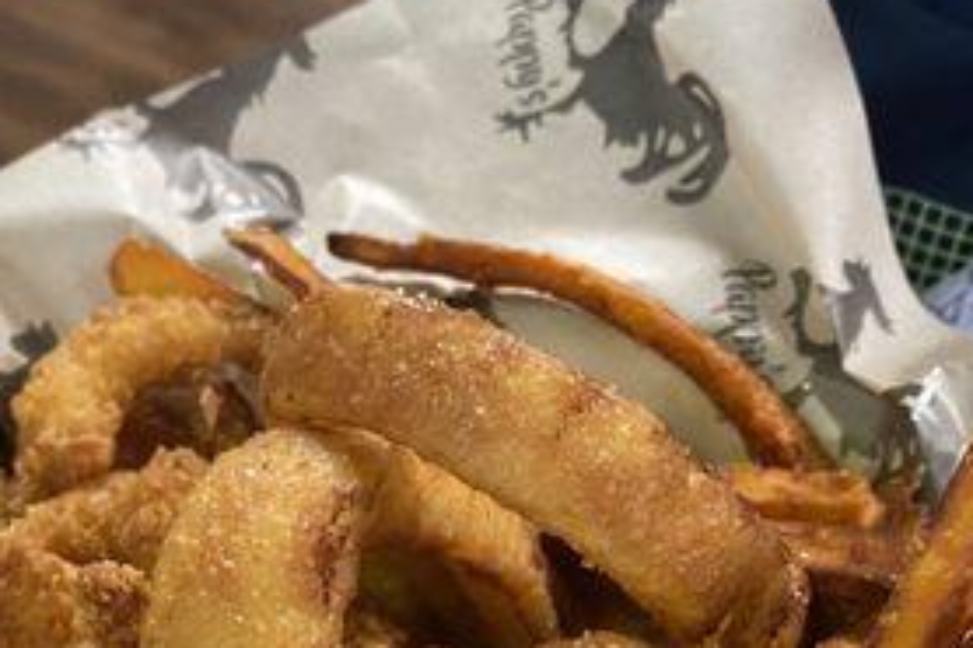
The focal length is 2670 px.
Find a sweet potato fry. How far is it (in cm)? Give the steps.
Pixel: (621, 313)
Endpoints: (330, 236), (831, 464)
Span in pixels = sqrt((831 - 330)^2 + (464 - 236)^2) = 550 px
Real span ≈ 8.6 cm
Depth = focal length * real span / span in pixels = 2670 * 8.6 / 550 = 41.7 cm
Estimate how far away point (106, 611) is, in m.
0.375
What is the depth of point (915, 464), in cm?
42.3
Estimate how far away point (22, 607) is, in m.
0.381
